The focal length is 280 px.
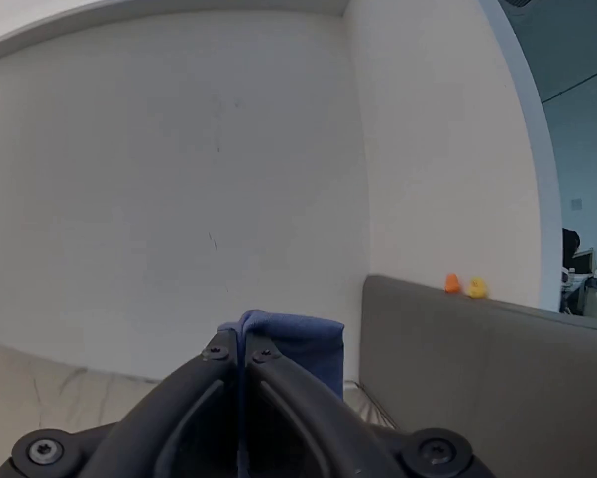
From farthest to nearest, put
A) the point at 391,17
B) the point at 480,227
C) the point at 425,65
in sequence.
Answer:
the point at 391,17
the point at 425,65
the point at 480,227

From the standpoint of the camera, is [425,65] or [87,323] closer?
[425,65]

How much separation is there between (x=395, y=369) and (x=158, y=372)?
3.191 feet

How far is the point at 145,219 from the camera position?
3.545 ft

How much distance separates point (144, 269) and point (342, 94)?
48.64 inches

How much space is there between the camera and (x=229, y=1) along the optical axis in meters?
1.100

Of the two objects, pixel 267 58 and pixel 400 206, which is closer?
pixel 400 206

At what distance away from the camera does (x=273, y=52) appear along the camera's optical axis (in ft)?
3.977

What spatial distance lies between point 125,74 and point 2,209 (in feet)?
3.321

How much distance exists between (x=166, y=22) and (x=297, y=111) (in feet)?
2.999

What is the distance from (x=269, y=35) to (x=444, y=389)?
163.5cm

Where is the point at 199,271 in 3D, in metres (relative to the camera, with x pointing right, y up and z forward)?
(-0.411, -0.143, 1.122)

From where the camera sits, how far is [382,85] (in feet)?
3.352

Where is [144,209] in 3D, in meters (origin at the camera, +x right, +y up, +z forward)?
(-0.661, 0.122, 1.080)

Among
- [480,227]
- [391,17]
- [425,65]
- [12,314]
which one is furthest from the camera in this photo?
[12,314]

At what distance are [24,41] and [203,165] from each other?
1.575 m

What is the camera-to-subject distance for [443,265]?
0.757 meters

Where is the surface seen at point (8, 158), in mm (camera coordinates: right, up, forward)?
(-1551, 418, 906)

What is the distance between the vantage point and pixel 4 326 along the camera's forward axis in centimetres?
89.1

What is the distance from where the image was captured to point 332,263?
122.6cm

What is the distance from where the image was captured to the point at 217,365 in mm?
82

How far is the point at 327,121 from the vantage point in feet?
4.076
